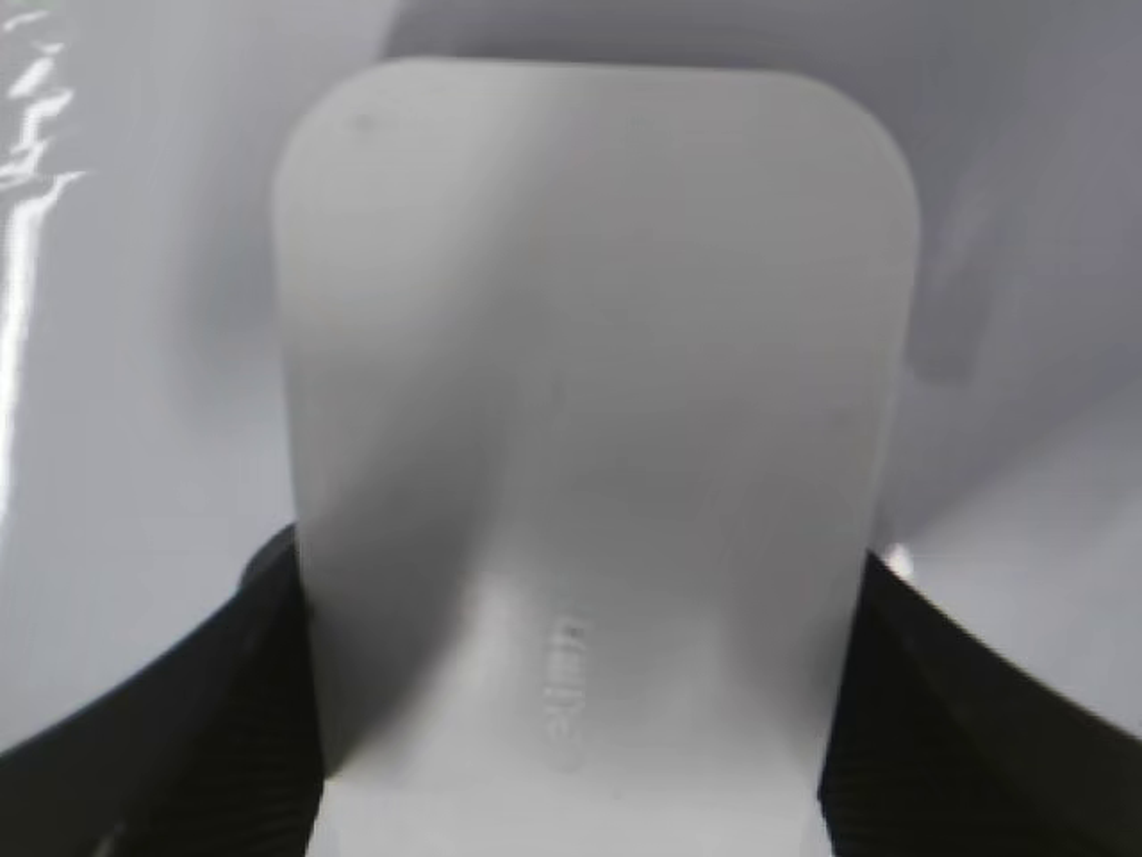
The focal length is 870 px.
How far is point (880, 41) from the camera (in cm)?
9.9
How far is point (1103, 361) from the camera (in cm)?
11.1
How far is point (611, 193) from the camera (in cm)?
8.7
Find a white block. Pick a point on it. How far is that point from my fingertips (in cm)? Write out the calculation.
Where the fingertips would meet: at (566, 579), depth ≈ 12.1 cm
White block: at (589, 409), depth ≈ 9.5 cm
Ahead = object depth − fingertip depth = 9.5 − 12.1 = -2.6 cm
Right of the fingertips ≈ 0.3 cm
Down from the fingertips ≈ -2.4 cm
Total distance = √(ahead² + right² + down²) = √((-2.6)² + 0.3² + (-2.4)²) = 3.6 cm
